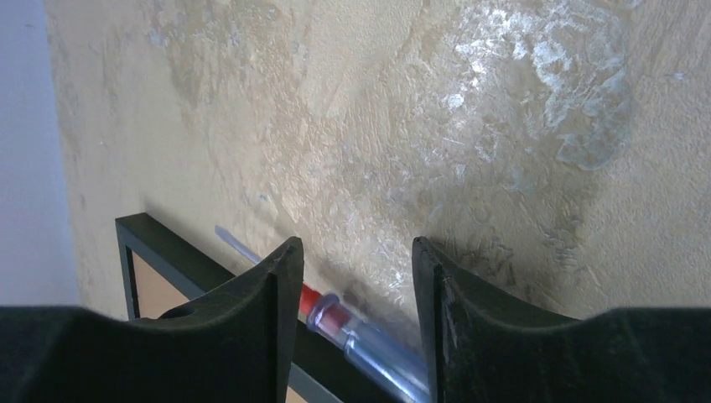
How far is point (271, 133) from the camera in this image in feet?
0.65

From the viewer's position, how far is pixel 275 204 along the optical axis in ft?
0.68

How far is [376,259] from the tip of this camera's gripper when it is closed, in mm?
23

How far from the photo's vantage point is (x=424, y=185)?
14.6 cm

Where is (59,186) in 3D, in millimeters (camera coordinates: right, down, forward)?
(-426, -29, 505)

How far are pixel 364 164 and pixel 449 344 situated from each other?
0.301ft

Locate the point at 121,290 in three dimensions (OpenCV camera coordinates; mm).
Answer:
(-285, 97, 426)

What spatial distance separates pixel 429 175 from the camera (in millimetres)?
143

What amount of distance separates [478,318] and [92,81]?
1.374ft

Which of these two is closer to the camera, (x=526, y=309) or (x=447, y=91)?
(x=526, y=309)

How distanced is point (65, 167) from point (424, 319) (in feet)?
1.75

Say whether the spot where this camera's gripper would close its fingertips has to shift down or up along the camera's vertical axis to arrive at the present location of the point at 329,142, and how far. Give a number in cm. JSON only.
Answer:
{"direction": "up", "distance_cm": 4.6}

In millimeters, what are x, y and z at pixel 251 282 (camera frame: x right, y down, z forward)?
(-29, 20, 95)

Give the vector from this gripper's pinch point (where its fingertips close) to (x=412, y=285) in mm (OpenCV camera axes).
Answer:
(24, 19, 10)

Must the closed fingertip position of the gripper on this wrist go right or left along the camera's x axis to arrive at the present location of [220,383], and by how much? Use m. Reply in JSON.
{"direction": "left", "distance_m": 0.024}

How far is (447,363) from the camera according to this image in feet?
0.31

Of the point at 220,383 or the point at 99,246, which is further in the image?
the point at 99,246

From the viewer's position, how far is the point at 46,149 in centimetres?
47.4

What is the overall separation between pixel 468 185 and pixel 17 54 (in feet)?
1.77

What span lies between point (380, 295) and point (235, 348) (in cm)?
10.9

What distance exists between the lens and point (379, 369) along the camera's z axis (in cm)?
16.6

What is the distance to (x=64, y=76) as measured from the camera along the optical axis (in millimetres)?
394

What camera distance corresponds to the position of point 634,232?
10.6 cm

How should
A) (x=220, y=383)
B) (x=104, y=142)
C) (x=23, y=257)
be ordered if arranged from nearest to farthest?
(x=220, y=383) < (x=104, y=142) < (x=23, y=257)

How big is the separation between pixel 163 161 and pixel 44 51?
0.963 feet

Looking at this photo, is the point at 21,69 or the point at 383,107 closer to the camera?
the point at 383,107

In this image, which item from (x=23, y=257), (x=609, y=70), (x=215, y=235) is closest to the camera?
(x=609, y=70)
